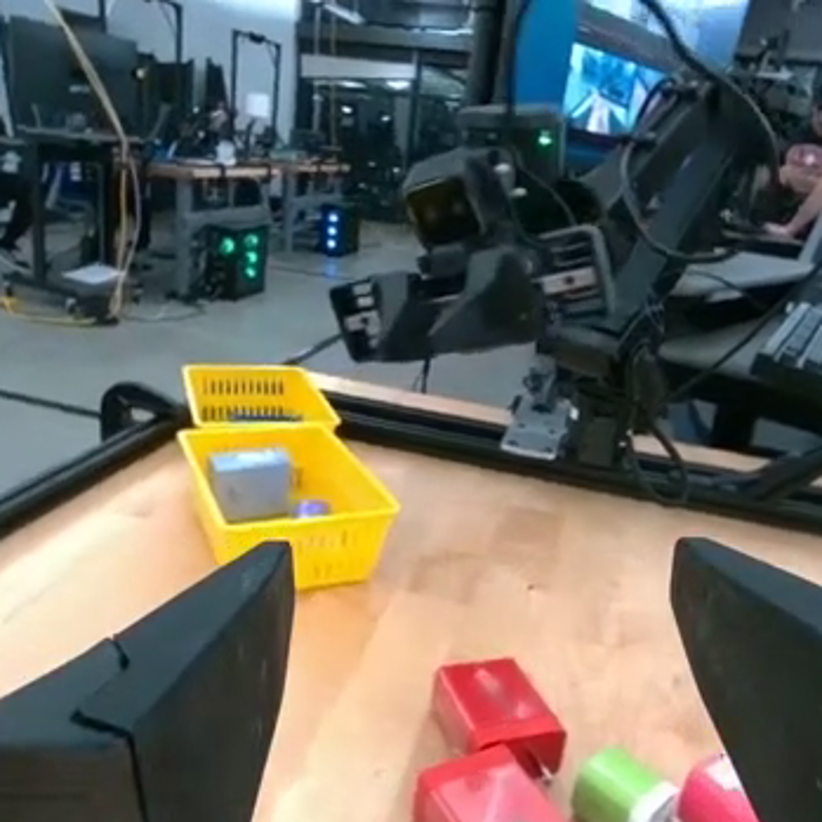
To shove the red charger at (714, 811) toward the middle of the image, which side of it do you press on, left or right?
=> right
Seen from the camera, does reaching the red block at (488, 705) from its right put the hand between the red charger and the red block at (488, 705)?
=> yes
